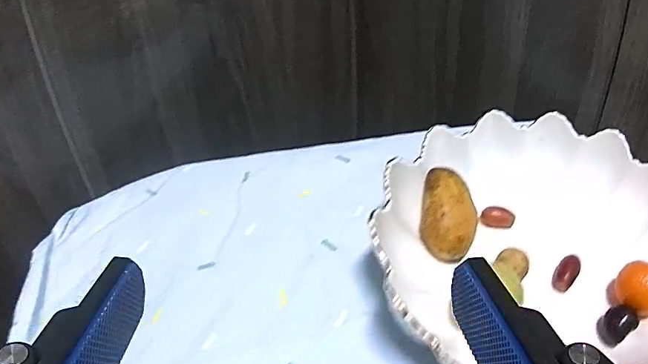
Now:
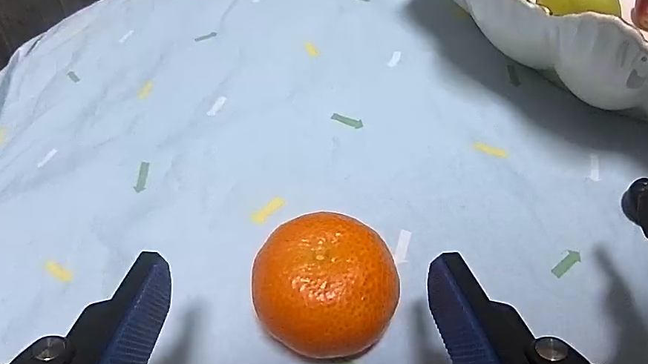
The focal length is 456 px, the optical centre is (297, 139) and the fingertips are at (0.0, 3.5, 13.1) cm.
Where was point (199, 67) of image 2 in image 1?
[198, 298]
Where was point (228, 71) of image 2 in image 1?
[219, 307]
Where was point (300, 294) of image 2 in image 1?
out of view
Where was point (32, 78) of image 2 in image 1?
[67, 270]
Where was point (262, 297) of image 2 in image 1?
out of view
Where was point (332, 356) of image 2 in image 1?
out of view
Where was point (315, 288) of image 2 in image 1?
out of view
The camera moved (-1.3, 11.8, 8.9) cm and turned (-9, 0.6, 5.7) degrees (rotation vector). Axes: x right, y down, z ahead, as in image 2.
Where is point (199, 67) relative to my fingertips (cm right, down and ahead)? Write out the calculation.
In image 1: (198, 298)
Lens distortion: too large to triangulate
Estimated depth ≈ 25.4 cm
Right of the camera ≈ -5.6 cm
Down from the camera ≈ -4.1 cm
From the fingertips = (right, down, depth) - fingertips = (-5.6, -4.1, 25.4) - (0.0, 3.5, 13.1) = (-5.6, -7.6, 12.3) cm
Between the fingers? no
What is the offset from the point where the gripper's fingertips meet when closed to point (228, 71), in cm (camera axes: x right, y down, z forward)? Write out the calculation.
In image 1: (219, 307)
Lens distortion: too large to triangulate
Estimated depth ≈ 24.7 cm
Right of the camera = (x - centre x) × depth / focal length = (228 - 297) × 24.7 / 456 = -3.7 cm
Down from the camera = (y - centre y) × depth / focal length = (71 - 139) × 24.7 / 456 = -3.7 cm
From the fingertips = (right, down, depth) - fingertips = (-3.7, -3.7, 24.7) - (0.0, 3.5, 13.1) = (-3.7, -7.2, 11.6) cm
Between the fingers? no
